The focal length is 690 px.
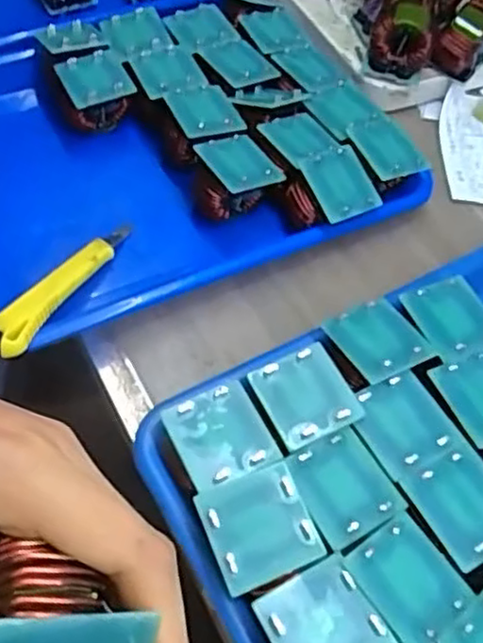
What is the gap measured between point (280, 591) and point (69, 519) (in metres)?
0.166

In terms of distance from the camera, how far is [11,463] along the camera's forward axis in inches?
6.64

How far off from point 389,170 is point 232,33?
173mm

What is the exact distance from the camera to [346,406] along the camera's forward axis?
0.360 m

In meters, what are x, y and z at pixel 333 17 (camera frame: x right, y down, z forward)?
(0.080, -0.270, 0.593)

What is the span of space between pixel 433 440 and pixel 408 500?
0.114ft

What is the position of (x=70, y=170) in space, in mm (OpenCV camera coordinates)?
(-126, -112, 487)

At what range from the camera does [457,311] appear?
1.329 ft

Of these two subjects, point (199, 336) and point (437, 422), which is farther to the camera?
point (199, 336)

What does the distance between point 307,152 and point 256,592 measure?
10.74 inches

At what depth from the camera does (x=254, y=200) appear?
46.3 centimetres

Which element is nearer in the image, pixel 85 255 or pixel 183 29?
pixel 85 255

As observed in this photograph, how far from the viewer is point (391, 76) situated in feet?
1.784

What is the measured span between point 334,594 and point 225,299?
19.6 cm

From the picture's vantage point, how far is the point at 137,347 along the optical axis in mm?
413

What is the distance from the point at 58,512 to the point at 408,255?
1.210 ft

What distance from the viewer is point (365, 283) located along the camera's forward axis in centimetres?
46.7

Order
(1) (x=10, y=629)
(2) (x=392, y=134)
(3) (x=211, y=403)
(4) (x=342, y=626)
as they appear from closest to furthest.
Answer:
(1) (x=10, y=629)
(4) (x=342, y=626)
(3) (x=211, y=403)
(2) (x=392, y=134)

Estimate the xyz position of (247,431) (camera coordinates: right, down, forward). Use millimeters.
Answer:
(2, 53, 346)

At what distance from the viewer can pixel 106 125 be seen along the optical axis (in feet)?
1.642

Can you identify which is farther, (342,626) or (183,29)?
(183,29)

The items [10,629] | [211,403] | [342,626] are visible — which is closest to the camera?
[10,629]

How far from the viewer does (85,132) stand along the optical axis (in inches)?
19.75
